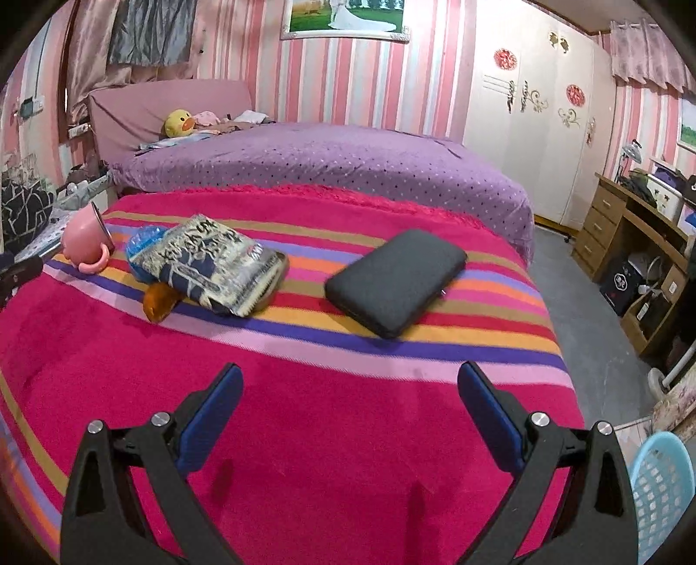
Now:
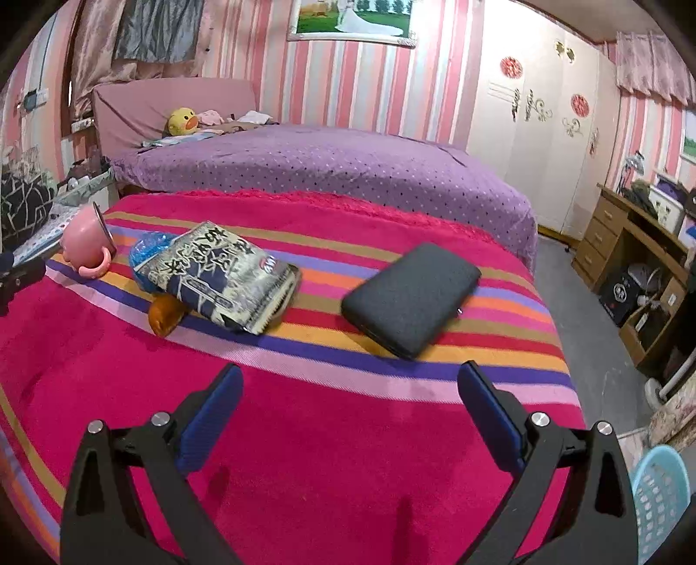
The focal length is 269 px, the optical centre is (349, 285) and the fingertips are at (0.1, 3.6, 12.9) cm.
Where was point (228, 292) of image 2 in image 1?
[216, 277]
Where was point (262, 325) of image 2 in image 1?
[248, 308]
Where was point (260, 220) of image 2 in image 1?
[251, 212]
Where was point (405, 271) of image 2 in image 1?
[388, 255]
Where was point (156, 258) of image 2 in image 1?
[150, 249]
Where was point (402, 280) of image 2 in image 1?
[385, 264]
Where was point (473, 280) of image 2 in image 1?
[459, 263]
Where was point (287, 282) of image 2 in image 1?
[274, 268]
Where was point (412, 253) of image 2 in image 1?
[396, 238]
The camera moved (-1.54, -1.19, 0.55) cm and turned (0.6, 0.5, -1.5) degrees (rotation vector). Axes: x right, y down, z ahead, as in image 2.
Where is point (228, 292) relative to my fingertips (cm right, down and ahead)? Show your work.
In image 1: (216, 277)
Lens distortion: small
With the camera's turn undone = (216, 277) rotated by (-0.6, -0.5, 1.5) degrees = (213, 276)
Shift in y = 276 - 292 = -16 px
Pixels from centre = 276 - 285 = -9 px
Depth = (focal length × move down - pixels from centre × move ahead) / shift = (269 × (-1.19) - (-9) × 0.55) / (-16) = (-320.11 - (-4.95)) / (-16) = -315.16 / (-16) = 19.7 cm
Right of the camera ≈ -9.5 cm
Down from the camera ≈ 0.5 cm
Offset = (right, down, depth) - fingertips = (-9.5, 0.5, 19.7) - (0.1, 3.6, 12.9) = (-9.6, -3.1, 6.8) cm
If I closed now, would that point be between the fingertips? no
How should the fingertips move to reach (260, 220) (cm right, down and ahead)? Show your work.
In image 1: (251, 212)
Lens distortion: too large to triangulate
Estimated depth ≈ 32.0 cm
Right of the camera ≈ -11.1 cm
Down from the camera ≈ -8.2 cm
Offset = (right, down, depth) - fingertips = (-11.1, -8.2, 32.0) - (0.1, 3.6, 12.9) = (-11.2, -11.8, 19.1) cm
If I closed now, would that point be between the fingertips? no
